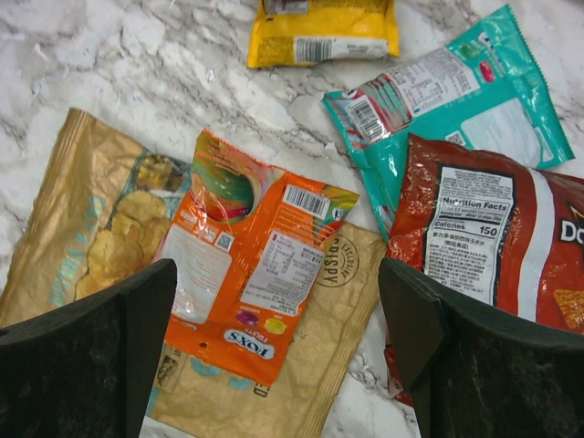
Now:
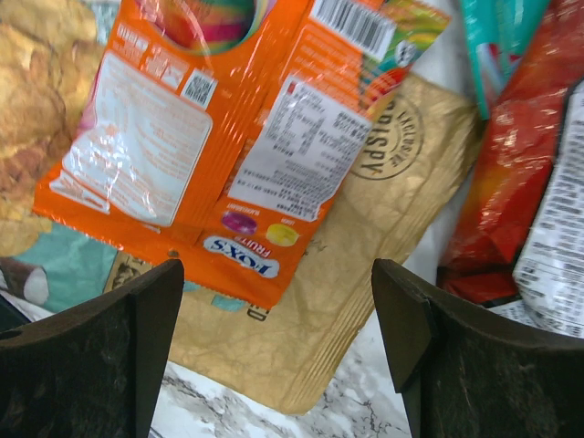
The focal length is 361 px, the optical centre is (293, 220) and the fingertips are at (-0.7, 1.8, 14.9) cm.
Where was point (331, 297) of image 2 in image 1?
[313, 372]
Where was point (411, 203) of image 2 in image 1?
[358, 301]
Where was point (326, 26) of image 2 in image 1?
[291, 204]
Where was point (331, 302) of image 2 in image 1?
[314, 377]
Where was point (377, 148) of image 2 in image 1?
[332, 267]
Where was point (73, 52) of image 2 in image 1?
[151, 224]
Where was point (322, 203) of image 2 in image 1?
[299, 303]
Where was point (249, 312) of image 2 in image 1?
[255, 390]
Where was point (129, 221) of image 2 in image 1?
[177, 321]
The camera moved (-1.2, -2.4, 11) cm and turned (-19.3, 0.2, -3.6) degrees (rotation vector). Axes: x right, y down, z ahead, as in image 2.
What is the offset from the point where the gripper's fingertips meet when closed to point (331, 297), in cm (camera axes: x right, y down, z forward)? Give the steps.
Match in image 1: (313, 372)
Lens distortion: small
Without the rotation = (313, 372) rotated by (19.3, -0.2, 3.6) degrees = (305, 243)
Parallax in y = 243 - 297 = -54 px
Pixels from centre = 243 - 220 = 23 px
Depth = (focal length * move down - pixels from centre * move ahead) / parallax = (361 * (-2.4) - 23 * 11) / (-54) = (-866.4 - 253) / (-54) = -1119.4 / (-54) = 20.7 cm
Right of the camera = (x - centre x) * depth / focal length = (331 - 293) * 20.7 / 361 = 2.2 cm
Down from the camera = (y - centre y) * depth / focal length = (297 - 220) * 20.7 / 361 = 4.4 cm
Offset = (right, down, depth) - fingertips = (2.2, 4.4, 20.7) - (-0.7, 1.8, 14.9) = (2.9, 2.6, 5.8) cm
Would closing now pinch that exact spot? no
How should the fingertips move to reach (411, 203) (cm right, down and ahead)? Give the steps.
Match in image 1: (358, 301)
Lens distortion: small
Without the rotation = (358, 301) rotated by (19.3, -0.2, 3.6) degrees = (354, 182)
Parallax in x = 354 - 411 = -57 px
Pixels from centre = 354 - 293 = 61 px
Depth = (focal length * move right - pixels from centre * move ahead) / parallax = (361 * (-1.2) - 61 * 11) / (-57) = (-433.2 - 671) / (-57) = -1104.2 / (-57) = 19.4 cm
Right of the camera = (x - centre x) * depth / focal length = (411 - 293) * 19.4 / 361 = 6.3 cm
Down from the camera = (y - centre y) * depth / focal length = (203 - 220) * 19.4 / 361 = -0.9 cm
Offset = (right, down, depth) - fingertips = (6.3, -0.9, 19.4) - (-0.7, 1.8, 14.9) = (7.0, -2.7, 4.5) cm
Would closing now pinch that exact spot? no
